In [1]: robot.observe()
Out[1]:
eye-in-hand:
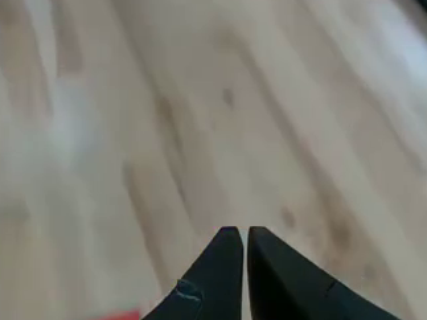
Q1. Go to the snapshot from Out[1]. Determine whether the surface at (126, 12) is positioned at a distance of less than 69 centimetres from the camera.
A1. Yes

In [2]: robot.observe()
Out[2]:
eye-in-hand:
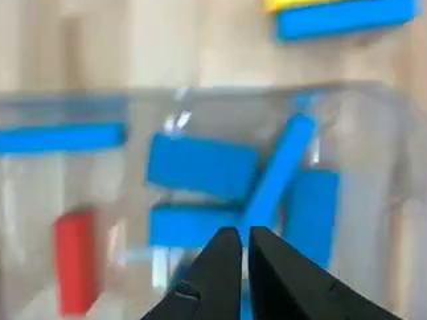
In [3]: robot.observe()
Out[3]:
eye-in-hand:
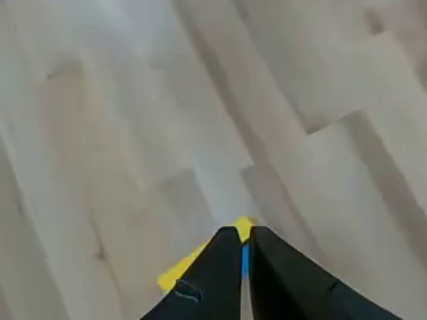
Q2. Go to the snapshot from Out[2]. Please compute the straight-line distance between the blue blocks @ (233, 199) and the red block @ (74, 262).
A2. The 3D distance between the blue blocks @ (233, 199) and the red block @ (74, 262) comes to 10.1 centimetres.

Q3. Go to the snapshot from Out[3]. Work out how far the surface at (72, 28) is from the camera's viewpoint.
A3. Seen from the camera, the surface at (72, 28) lies at a depth of 36.6 centimetres.

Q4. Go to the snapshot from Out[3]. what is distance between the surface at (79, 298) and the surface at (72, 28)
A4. The 3D distance between the surface at (79, 298) and the surface at (72, 28) comes to 22.1 centimetres.

